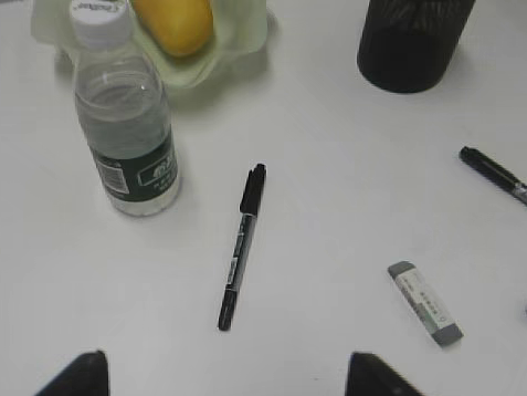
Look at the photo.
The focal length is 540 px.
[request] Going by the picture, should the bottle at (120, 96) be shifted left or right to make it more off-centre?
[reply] left
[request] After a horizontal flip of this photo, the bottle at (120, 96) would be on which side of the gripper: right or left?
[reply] right
